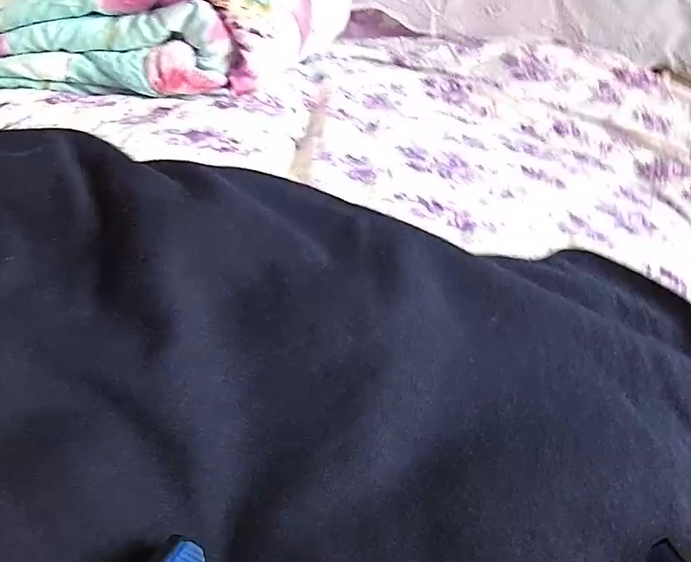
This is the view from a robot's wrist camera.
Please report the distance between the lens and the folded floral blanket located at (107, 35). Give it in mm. Roughly 395 mm.
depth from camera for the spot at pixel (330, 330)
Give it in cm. 15.4 cm, roughly.
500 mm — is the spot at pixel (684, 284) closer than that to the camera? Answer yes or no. yes
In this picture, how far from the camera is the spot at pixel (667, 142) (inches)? 23.8 in, roughly.
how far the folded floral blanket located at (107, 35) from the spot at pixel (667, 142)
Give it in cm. Close to 65.6 cm.
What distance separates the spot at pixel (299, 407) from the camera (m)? It's 0.136 m away.
